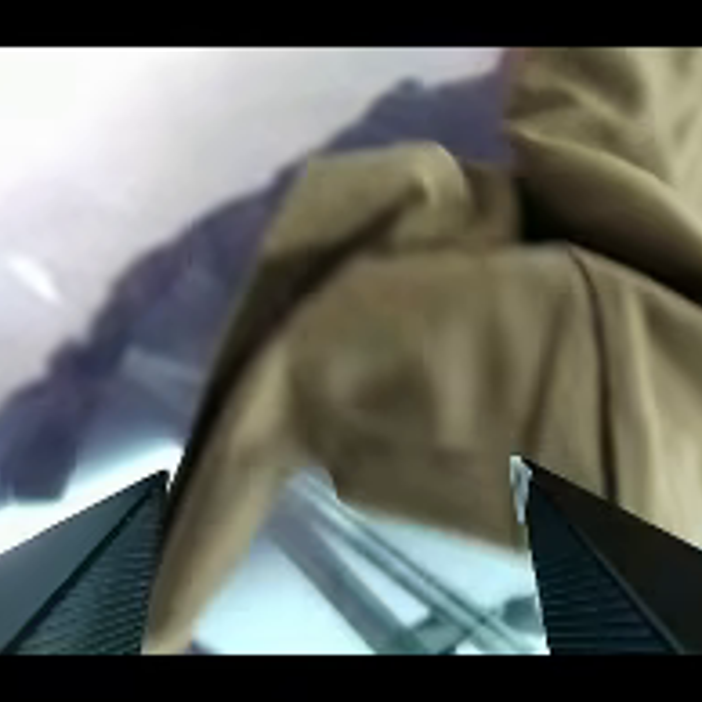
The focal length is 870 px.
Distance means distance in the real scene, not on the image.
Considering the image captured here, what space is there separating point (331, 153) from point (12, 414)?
0.096 metres

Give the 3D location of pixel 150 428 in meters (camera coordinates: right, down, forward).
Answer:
(-0.048, 0.019, 0.209)

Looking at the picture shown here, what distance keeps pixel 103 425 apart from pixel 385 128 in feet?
0.331

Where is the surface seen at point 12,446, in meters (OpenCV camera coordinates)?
(-0.073, 0.021, 0.185)

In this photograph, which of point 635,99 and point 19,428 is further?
point 635,99

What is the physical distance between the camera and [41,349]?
0.591ft

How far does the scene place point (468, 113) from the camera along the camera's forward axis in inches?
9.38

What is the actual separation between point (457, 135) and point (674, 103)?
114mm

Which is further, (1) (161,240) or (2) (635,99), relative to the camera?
(2) (635,99)

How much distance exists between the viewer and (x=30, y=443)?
0.188 m

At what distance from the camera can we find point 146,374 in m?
0.201

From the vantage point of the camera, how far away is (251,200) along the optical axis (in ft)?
0.661

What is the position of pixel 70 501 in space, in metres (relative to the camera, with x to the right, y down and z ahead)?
(-0.065, 0.035, 0.201)

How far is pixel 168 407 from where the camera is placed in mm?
210

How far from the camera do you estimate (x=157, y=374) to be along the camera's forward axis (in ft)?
0.667

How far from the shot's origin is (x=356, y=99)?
0.210 meters

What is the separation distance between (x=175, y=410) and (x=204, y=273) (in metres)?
0.036

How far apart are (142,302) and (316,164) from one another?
5.3 cm

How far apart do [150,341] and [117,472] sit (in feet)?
0.111

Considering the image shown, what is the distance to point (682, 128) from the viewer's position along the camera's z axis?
12.58 inches
